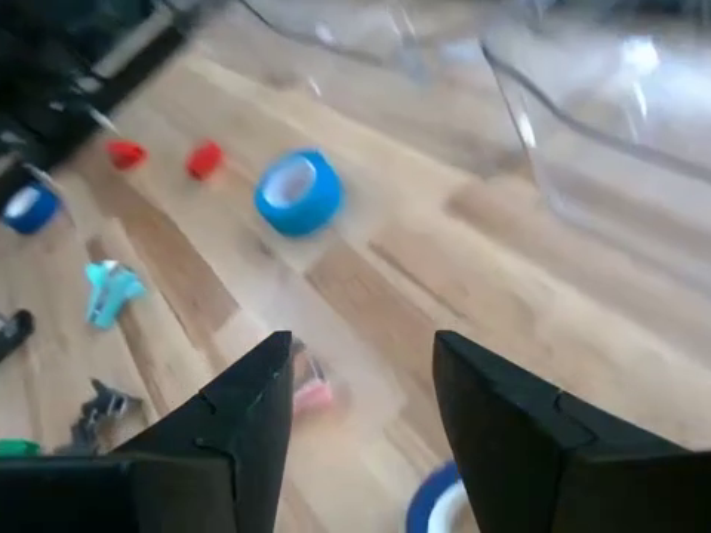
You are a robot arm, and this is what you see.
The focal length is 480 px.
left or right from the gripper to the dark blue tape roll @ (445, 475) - right
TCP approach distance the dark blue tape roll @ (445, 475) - 6.7 cm
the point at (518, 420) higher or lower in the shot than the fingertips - lower
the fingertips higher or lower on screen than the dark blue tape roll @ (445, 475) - higher
